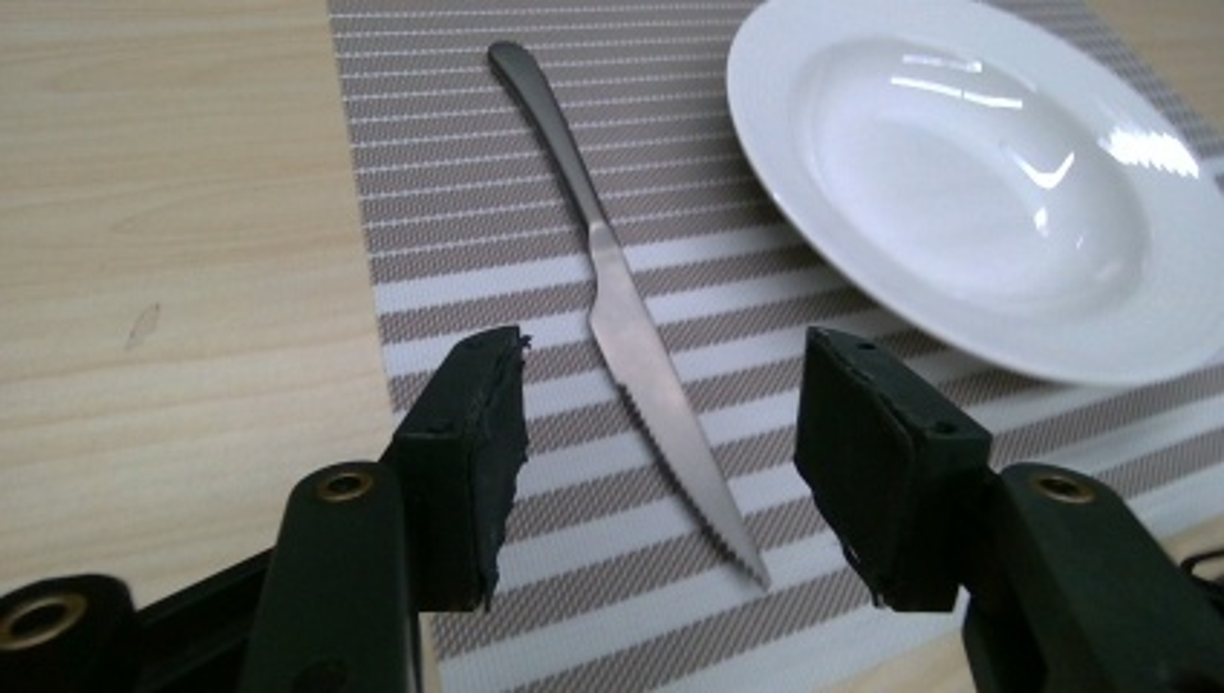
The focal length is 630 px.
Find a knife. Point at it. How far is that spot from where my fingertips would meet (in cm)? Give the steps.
Where the fingertips would meet: pixel (665, 388), depth ≈ 11.4 cm
Knife: pixel (627, 307), depth ≈ 21.4 cm
Ahead = object depth − fingertip depth = 21.4 − 11.4 = 10.0 cm
Right of the fingertips ≈ -0.4 cm
Down from the fingertips ≈ -2.1 cm
Total distance = √(ahead² + right² + down²) = √(10.0² + (-0.4)² + (-2.1)²) = 10.2 cm
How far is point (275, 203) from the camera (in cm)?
21.0
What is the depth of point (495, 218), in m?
0.224
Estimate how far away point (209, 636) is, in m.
0.064
